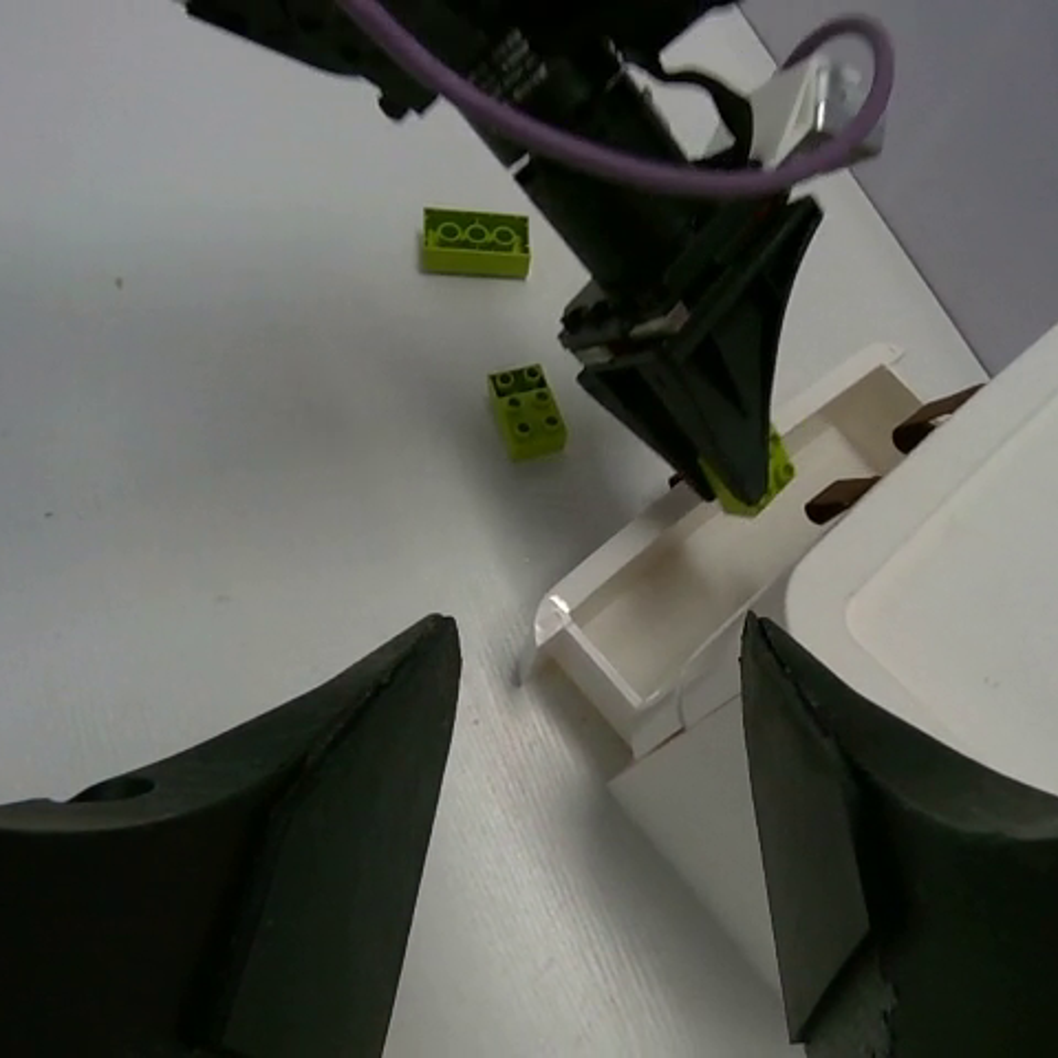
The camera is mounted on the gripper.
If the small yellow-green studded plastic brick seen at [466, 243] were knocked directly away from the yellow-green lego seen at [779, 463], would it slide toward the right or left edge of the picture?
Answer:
Left.
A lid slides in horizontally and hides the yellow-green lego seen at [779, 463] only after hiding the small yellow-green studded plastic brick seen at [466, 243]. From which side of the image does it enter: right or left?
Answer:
Left.
